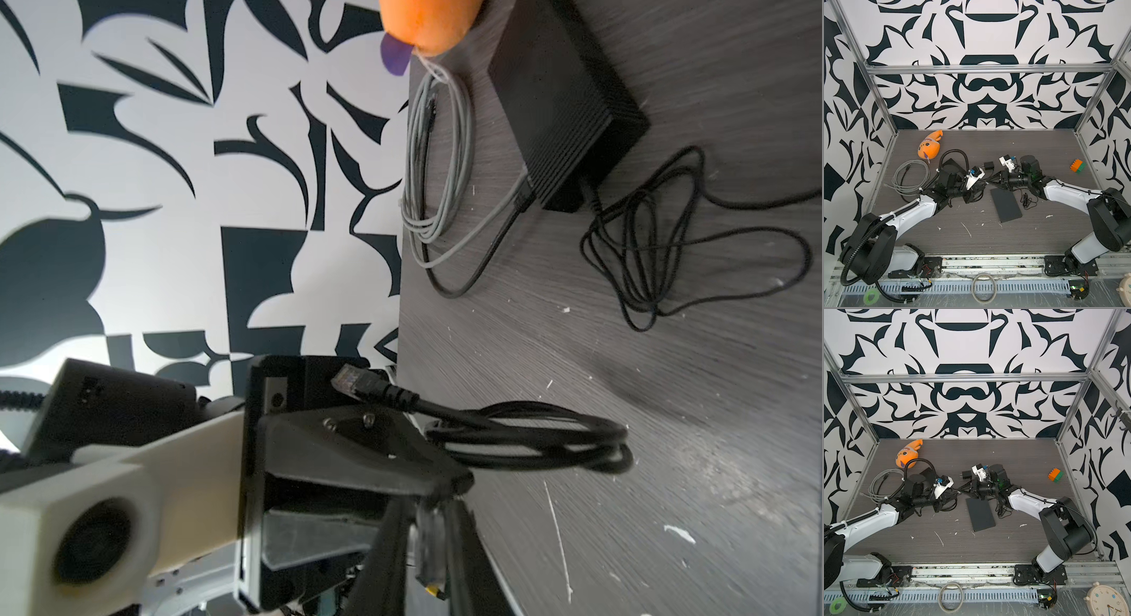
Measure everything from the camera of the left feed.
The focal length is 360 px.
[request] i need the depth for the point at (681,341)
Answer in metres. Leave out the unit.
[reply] 0.177
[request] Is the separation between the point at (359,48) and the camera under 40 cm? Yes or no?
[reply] no
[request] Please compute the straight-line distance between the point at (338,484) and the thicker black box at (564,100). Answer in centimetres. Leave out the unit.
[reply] 23.1
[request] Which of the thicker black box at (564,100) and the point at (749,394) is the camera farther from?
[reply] thicker black box at (564,100)
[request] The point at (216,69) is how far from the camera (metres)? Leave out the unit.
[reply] 0.547
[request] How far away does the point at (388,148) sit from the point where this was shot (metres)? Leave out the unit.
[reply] 0.650
